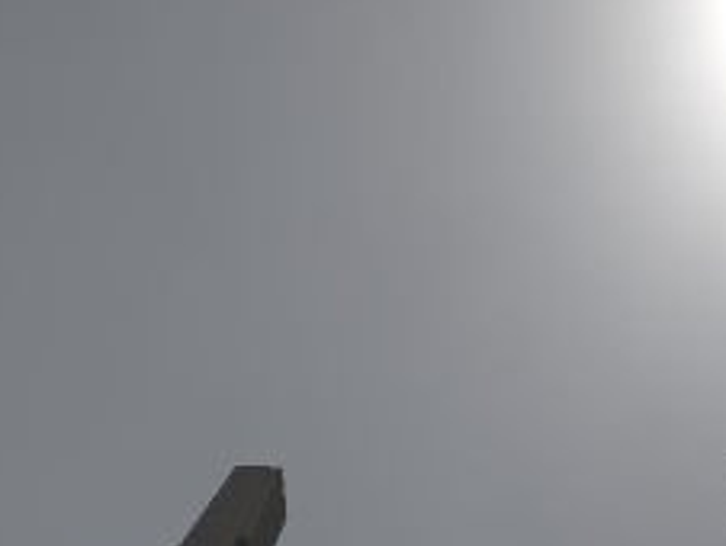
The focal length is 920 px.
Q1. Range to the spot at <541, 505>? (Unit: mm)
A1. 195 millimetres

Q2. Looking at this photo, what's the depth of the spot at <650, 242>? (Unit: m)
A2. 0.211 metres

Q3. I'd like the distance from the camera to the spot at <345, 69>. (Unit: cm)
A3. 23.7 centimetres

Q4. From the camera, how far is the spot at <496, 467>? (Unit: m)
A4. 0.199 metres

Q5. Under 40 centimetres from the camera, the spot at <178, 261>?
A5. yes

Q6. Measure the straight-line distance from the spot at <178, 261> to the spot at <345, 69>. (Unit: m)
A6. 0.063 metres

